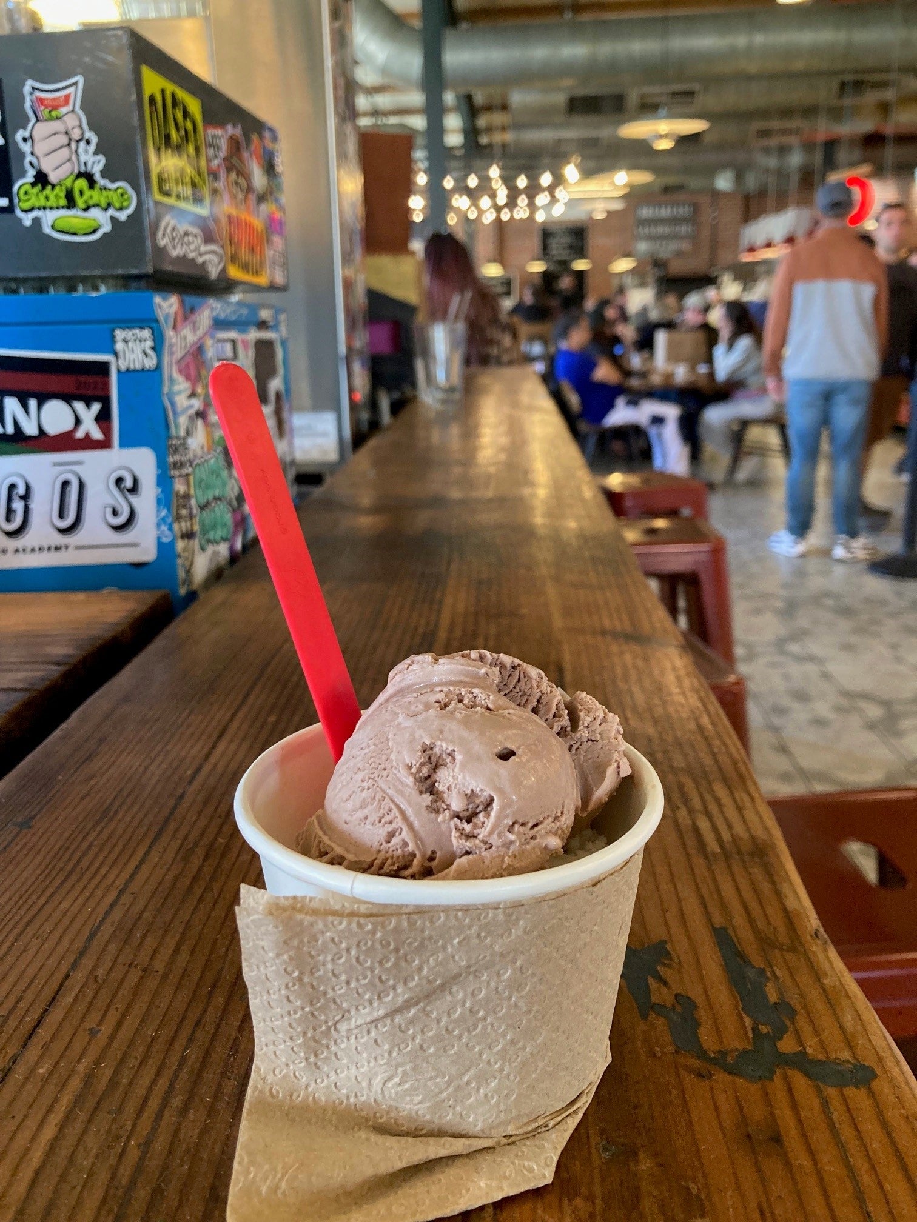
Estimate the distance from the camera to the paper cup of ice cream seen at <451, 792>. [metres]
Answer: around 0.272 metres
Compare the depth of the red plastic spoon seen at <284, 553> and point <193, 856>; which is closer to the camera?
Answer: the red plastic spoon seen at <284, 553>
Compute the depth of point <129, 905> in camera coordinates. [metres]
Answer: around 0.333 metres
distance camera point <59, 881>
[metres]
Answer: around 0.341 metres
